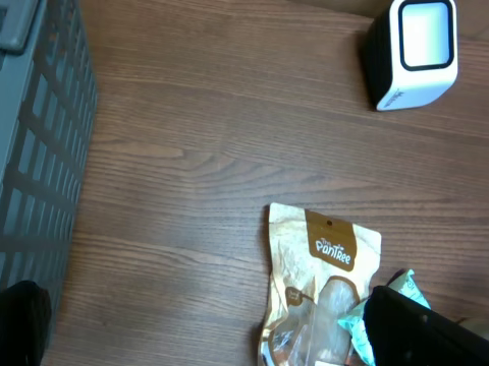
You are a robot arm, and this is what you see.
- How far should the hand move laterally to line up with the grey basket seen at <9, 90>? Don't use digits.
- Left eighty-seven millimetres.
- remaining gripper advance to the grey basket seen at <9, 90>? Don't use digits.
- Eighty-one millimetres.
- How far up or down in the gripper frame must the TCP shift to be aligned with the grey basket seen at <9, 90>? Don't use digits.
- Up forty-five millimetres.
